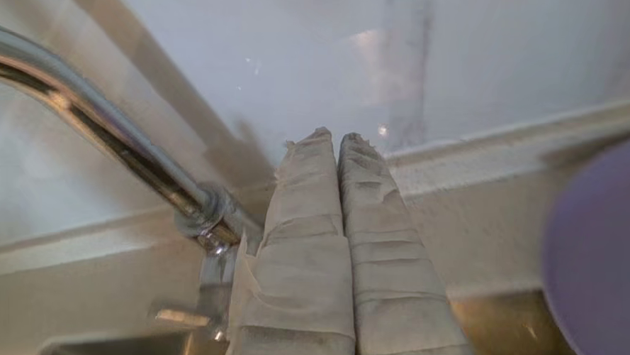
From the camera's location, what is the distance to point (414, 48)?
29.8cm

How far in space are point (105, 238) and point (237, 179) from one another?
184mm

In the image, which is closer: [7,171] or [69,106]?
[69,106]

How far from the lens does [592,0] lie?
274 millimetres

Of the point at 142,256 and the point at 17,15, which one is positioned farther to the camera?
the point at 142,256

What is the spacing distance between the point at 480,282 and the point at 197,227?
0.21 metres

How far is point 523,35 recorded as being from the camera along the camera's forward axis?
0.29m

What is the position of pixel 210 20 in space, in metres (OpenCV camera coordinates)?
(-0.065, -0.096, 0.276)

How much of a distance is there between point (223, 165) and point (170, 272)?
143 mm

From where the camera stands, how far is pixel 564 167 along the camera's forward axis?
0.36m

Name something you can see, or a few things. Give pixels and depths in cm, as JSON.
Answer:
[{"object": "faucet", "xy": [117, 130], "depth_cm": 25.5}]

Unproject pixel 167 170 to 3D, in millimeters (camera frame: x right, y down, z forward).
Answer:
(-98, -5, 294)

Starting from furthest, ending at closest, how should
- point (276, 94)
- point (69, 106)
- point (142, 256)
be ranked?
point (142, 256) > point (276, 94) > point (69, 106)

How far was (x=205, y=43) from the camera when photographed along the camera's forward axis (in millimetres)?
289

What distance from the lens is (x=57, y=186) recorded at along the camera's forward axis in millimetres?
412

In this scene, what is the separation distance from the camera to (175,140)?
1.188 ft

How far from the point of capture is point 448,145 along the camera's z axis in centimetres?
37.0

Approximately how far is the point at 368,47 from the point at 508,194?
0.553 feet
